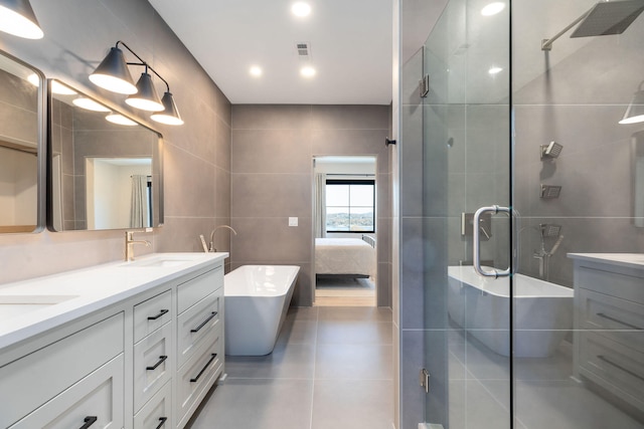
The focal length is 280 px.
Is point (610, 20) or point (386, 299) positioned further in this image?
point (386, 299)

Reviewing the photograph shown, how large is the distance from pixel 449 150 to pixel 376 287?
2.61 metres

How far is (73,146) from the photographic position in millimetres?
1357

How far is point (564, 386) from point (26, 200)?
2.12 metres

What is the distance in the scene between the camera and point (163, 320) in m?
1.23

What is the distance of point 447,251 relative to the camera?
51.9 inches

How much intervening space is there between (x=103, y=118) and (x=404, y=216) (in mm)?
1742

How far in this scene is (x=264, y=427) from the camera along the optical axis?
5.18ft

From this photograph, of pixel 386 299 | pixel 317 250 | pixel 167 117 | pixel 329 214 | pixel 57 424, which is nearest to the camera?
pixel 57 424

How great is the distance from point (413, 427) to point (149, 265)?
5.71 ft

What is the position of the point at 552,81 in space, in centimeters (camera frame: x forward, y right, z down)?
(100, 84, -48)

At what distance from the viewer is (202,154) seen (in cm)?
277

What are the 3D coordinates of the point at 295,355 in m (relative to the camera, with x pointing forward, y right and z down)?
(2.38, -0.23, 1.21)

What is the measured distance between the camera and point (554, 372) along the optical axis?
0.96m

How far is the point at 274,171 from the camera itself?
3.66m

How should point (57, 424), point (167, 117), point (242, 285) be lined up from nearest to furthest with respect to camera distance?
point (57, 424) → point (167, 117) → point (242, 285)

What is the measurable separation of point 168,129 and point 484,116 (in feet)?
7.07

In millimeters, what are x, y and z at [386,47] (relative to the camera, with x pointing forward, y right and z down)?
(2439, 573, -1476)

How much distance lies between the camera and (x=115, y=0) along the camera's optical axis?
63.2 inches

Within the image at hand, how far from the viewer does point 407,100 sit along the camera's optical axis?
150 centimetres

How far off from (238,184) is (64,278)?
2.59 meters

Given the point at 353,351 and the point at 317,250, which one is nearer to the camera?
the point at 353,351

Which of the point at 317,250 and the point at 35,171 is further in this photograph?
the point at 317,250
